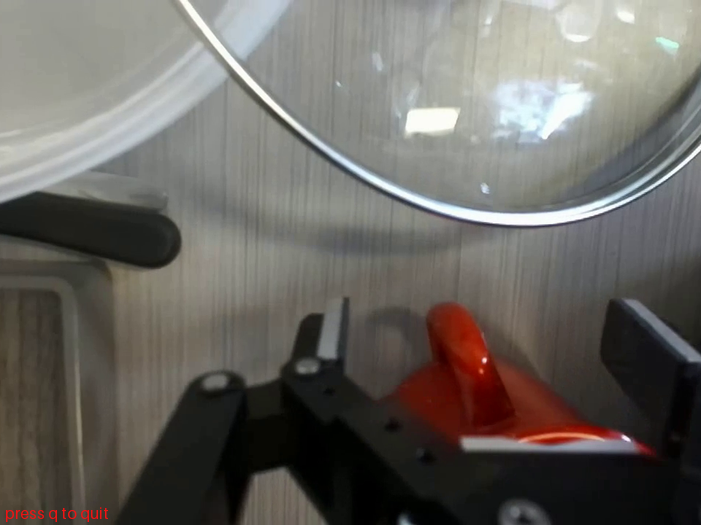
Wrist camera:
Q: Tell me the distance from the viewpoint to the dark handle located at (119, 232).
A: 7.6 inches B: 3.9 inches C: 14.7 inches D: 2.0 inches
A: A
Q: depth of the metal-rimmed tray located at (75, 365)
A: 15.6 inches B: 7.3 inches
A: B
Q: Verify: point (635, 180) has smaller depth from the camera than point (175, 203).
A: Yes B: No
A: A
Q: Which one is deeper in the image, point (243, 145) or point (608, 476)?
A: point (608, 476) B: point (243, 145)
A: B
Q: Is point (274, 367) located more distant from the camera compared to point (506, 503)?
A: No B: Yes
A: B
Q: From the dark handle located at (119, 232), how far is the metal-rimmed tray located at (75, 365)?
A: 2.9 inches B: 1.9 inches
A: B
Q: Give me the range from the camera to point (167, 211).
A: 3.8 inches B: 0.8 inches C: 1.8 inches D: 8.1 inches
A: D
